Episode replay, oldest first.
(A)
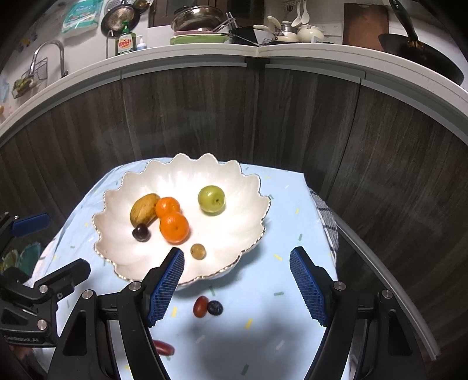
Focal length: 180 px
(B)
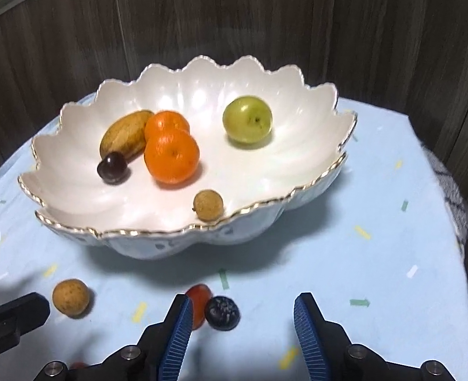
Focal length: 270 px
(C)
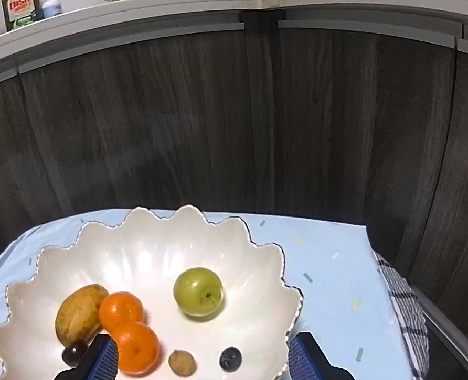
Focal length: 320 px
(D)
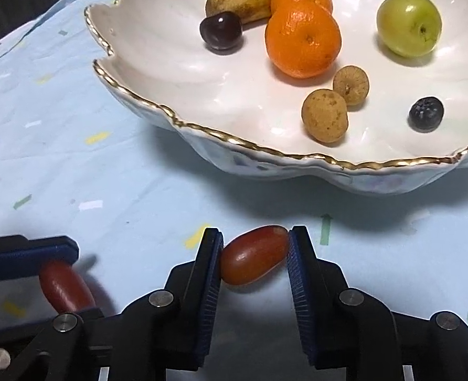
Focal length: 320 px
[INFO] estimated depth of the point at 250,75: 20 centimetres.
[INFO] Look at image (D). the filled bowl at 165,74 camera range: 19 centimetres.
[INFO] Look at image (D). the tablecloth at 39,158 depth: 18 centimetres.
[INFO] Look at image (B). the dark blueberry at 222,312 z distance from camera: 14 centimetres.
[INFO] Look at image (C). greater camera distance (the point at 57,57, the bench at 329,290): The point at 57,57.
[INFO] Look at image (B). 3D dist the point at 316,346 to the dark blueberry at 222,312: 7 centimetres.
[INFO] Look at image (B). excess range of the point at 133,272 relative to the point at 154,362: 11 centimetres.
